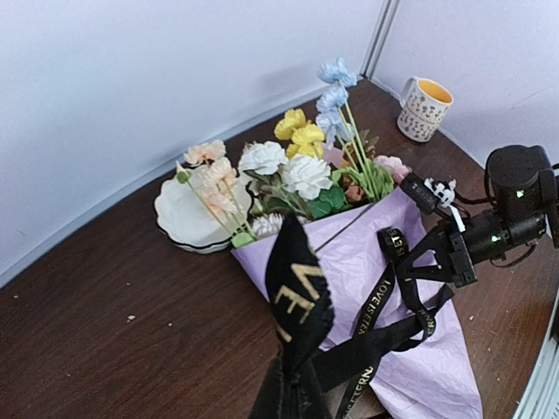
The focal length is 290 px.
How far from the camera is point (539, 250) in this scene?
48.9cm

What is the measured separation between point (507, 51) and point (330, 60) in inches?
16.38

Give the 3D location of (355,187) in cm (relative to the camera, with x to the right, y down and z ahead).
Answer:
(9.5, -4.3, 39.7)

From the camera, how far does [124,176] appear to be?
0.438m

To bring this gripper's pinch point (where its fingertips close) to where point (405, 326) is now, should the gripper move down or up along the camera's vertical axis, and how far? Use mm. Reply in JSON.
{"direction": "down", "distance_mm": 75}

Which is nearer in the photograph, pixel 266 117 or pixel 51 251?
pixel 51 251

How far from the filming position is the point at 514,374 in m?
0.342

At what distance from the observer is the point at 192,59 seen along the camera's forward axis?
14.98 inches

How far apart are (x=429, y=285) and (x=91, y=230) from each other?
1.683 feet

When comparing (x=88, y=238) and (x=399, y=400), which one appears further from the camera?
(x=88, y=238)

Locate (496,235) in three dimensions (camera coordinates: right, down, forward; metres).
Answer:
(0.238, 0.019, 0.275)

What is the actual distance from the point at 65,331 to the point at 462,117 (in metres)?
0.916

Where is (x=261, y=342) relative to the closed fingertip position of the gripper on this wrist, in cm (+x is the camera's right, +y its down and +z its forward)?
(-3.3, 10.3, 25.3)

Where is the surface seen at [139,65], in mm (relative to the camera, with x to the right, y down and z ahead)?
(-199, -205, 325)

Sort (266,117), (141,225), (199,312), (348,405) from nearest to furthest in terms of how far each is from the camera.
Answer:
(348,405) → (199,312) → (141,225) → (266,117)

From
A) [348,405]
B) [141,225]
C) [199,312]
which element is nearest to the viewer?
[348,405]

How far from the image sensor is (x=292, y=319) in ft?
0.252

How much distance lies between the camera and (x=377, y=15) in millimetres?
594

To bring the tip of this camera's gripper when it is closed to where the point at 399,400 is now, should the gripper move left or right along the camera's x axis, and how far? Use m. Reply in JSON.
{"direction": "right", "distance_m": 0.131}

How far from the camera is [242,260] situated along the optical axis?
0.346 metres

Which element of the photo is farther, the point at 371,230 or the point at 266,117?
the point at 266,117

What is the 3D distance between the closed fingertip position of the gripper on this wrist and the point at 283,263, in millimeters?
42

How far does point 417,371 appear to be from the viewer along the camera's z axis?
305 millimetres

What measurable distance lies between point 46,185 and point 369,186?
467mm

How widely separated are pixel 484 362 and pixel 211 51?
647 millimetres

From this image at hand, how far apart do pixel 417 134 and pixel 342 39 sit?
10.99 inches

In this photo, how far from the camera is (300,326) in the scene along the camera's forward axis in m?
0.075
